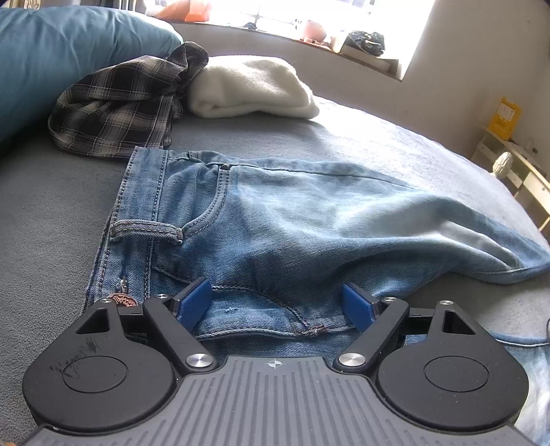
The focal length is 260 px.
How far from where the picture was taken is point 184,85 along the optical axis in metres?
0.319

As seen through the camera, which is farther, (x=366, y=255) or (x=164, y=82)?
(x=164, y=82)

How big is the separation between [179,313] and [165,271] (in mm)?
58

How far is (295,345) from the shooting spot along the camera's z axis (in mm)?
135

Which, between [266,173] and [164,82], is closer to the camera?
[266,173]

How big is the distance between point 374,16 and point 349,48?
0.753m

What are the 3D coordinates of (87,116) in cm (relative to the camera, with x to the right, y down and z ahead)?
(-22.0, -12.6, 21.6)

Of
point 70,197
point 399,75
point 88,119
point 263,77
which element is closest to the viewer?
point 70,197

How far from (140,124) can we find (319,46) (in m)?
1.207

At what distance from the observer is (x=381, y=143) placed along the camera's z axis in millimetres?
471

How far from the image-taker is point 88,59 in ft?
0.736

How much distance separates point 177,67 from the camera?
0.258 meters

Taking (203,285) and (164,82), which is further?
(164,82)

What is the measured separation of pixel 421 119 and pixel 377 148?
120.2cm

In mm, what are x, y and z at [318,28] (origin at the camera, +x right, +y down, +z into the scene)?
(269, -1274, 1282)

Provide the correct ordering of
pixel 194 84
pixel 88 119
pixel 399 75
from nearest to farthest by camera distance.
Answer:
pixel 88 119, pixel 194 84, pixel 399 75

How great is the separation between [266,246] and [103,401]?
12.8cm

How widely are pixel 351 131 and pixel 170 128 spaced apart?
1.096 feet

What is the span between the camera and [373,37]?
1.291 m

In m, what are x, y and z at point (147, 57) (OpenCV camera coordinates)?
(-0.167, -0.216, 0.246)

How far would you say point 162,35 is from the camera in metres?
0.371

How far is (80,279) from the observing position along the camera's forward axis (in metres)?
0.127

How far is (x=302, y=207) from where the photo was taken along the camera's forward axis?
0.652 ft
